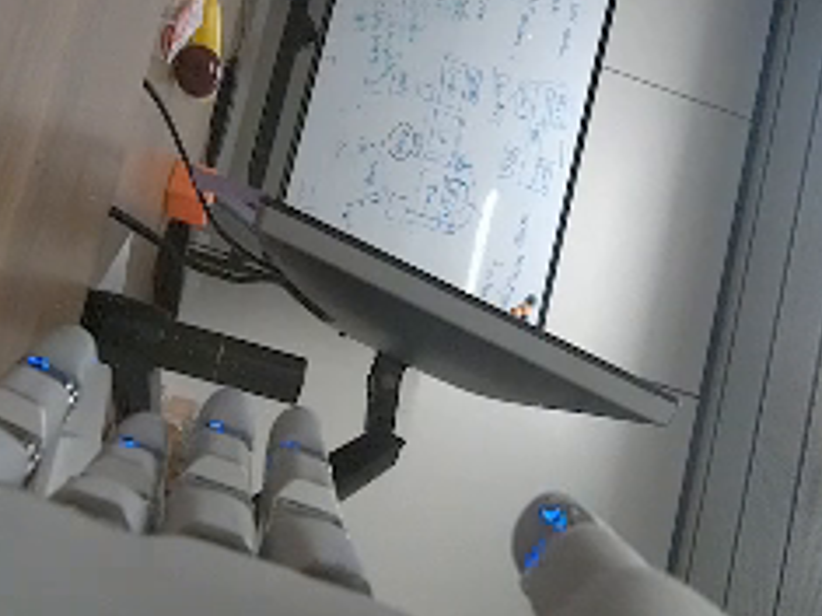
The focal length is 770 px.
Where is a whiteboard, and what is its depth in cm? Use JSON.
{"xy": [442, 124], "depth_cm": 206.5}
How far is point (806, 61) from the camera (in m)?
2.240
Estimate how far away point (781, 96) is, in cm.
230.1
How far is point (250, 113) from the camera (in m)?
2.037
